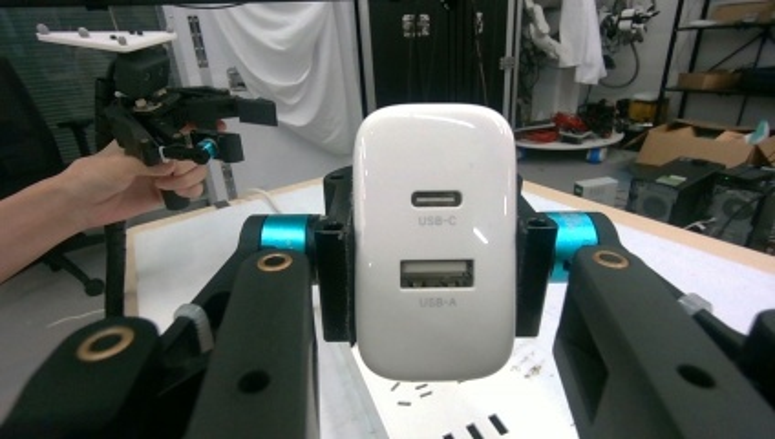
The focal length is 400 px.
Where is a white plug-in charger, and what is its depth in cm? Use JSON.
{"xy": [434, 160], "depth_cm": 8.8}
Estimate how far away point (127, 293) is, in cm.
40.6
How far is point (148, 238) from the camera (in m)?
0.52
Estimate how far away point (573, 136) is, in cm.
272.2
